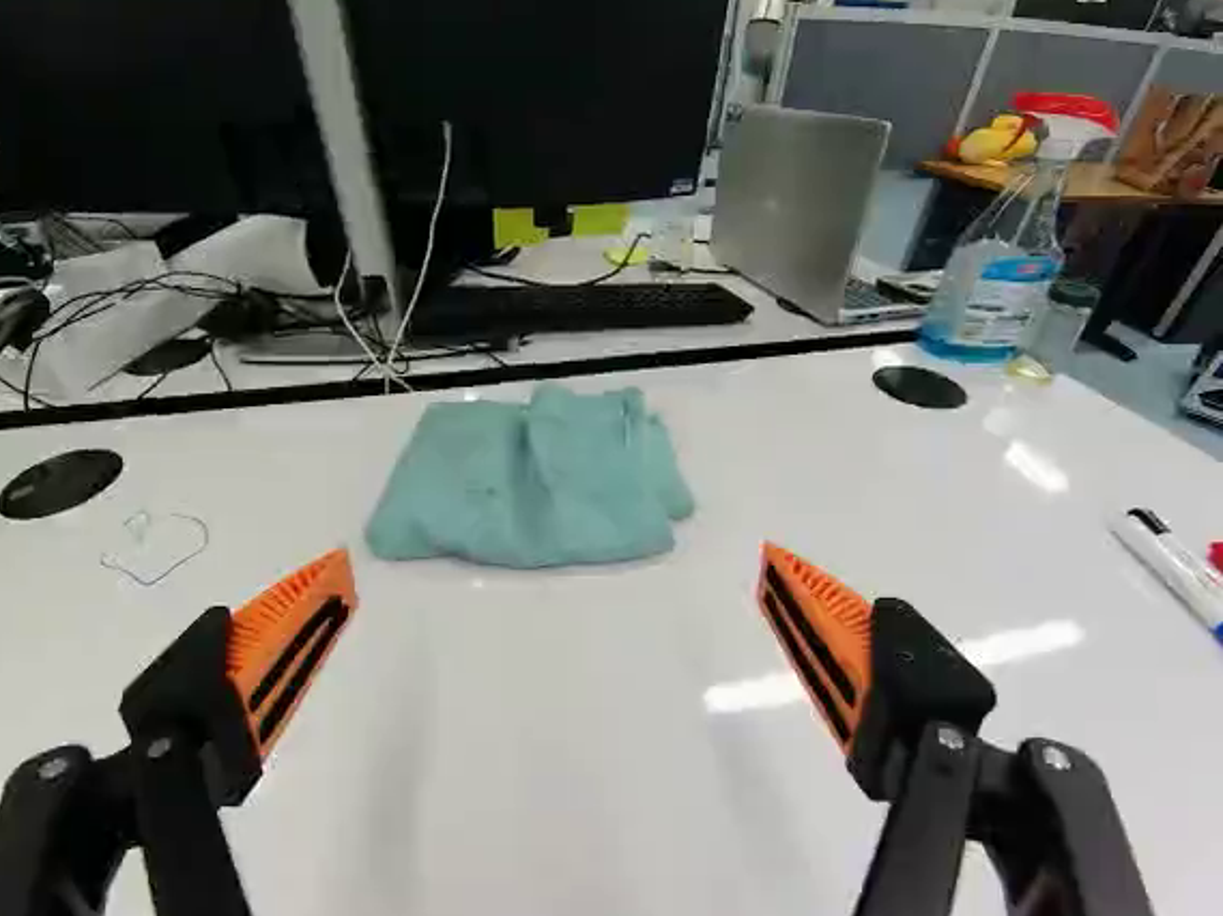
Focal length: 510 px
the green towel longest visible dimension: 9.2 in
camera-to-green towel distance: 15.6 in
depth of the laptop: 26.0 in
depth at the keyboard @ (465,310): 24.7 in
